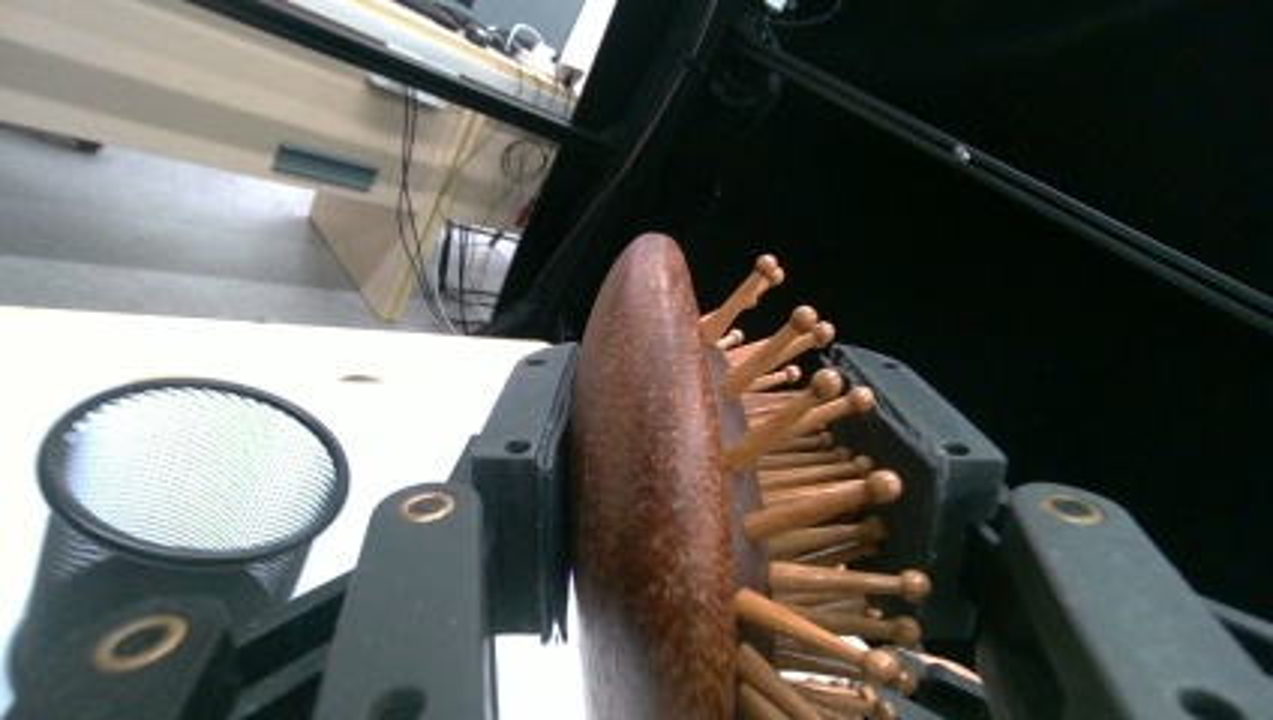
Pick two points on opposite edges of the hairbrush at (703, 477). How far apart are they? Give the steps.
True span ≈ 4.3 cm
Opposite edges: (571, 477), (896, 477)
Span in the image = 896 - 571 = 325 px
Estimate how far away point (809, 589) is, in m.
0.09
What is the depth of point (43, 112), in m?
1.08
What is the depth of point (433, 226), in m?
1.66
